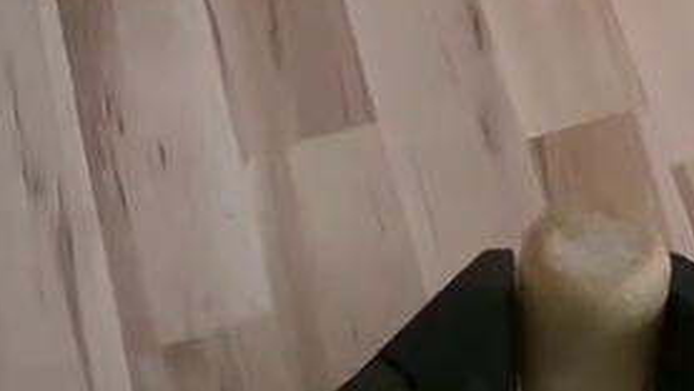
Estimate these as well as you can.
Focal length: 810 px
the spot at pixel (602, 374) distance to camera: 0.088 metres.
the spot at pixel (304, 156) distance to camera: 0.264 metres.
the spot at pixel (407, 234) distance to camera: 0.257 metres.
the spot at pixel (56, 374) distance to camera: 0.257 metres.
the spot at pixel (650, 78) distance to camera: 0.261 metres.
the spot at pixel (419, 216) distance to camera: 0.258 metres.
